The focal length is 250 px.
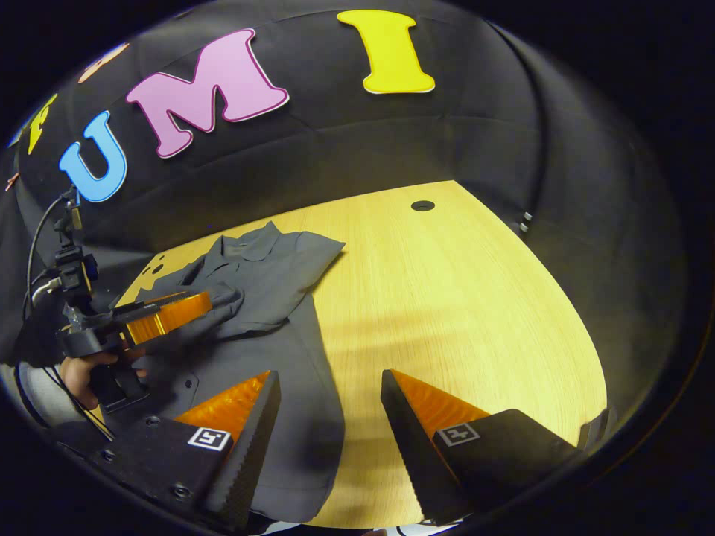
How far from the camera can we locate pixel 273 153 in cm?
47.9

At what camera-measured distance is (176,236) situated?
62.1cm

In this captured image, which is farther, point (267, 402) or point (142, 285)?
point (142, 285)

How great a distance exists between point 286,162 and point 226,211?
0.248 meters

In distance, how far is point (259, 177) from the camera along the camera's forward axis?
1.734 feet

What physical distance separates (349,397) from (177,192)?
2.248ft

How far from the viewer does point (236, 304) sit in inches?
13.74

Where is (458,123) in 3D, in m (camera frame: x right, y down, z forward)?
(0.269, -0.406, 0.457)

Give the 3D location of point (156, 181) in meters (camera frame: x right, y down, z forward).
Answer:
(-0.531, -0.279, 0.434)

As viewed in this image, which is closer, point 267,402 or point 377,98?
point 267,402

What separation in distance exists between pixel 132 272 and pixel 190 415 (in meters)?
0.932

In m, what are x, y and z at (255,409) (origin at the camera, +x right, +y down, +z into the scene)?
(-0.047, 0.078, 0.089)

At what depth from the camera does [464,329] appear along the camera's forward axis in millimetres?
261

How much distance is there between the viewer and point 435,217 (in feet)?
1.588

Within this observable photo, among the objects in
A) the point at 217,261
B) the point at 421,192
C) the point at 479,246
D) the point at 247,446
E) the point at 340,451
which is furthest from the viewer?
the point at 421,192

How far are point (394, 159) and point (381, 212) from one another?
0.170 meters

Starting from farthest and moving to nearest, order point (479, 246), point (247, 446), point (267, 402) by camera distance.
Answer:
point (479, 246) → point (267, 402) → point (247, 446)

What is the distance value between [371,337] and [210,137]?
22.46 inches

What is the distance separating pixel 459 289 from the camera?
1.035 feet

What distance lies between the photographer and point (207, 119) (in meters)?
0.349

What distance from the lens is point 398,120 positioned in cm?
45.0

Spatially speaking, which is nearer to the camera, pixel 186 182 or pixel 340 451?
pixel 340 451

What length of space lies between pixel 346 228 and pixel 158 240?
2.183 feet
